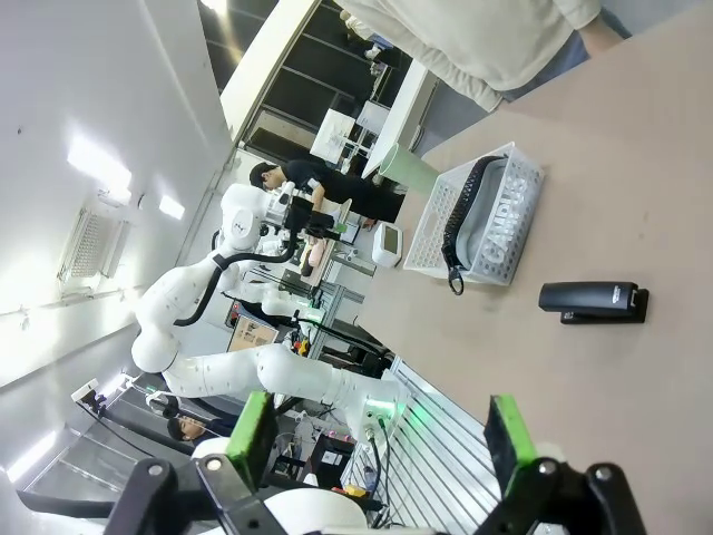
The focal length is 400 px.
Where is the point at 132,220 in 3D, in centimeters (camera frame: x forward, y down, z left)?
(329.9, -51.2, 207.0)

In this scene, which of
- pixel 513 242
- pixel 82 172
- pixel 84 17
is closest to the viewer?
pixel 513 242

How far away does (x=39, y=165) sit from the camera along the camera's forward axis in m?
1.65

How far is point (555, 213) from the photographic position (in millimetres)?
512

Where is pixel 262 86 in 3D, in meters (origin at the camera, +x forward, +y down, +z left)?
(5.580, -2.878, 1.447)

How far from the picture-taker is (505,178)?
53.5 centimetres

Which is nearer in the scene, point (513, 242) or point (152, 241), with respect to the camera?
point (513, 242)

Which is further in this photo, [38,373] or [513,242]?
[38,373]

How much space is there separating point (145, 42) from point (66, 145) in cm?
87.8

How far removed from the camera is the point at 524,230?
557mm

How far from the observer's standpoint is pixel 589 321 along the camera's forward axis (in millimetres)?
380

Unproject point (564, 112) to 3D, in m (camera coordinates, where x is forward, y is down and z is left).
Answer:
(0.563, -0.267, -0.336)

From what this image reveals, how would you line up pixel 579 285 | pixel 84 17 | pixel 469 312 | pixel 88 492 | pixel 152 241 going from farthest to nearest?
1. pixel 152 241
2. pixel 88 492
3. pixel 84 17
4. pixel 469 312
5. pixel 579 285

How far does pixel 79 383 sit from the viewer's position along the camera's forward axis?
10.505ft

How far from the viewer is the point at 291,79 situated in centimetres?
568.6

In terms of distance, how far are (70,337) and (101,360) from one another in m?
1.09

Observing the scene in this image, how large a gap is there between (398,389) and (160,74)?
112.65 inches

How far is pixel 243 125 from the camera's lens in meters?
5.79

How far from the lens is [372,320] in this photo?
1.12 metres

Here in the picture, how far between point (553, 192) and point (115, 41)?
2.44 metres

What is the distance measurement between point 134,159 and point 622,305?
3.40 m

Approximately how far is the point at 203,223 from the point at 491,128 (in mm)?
5328

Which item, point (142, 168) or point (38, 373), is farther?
point (142, 168)
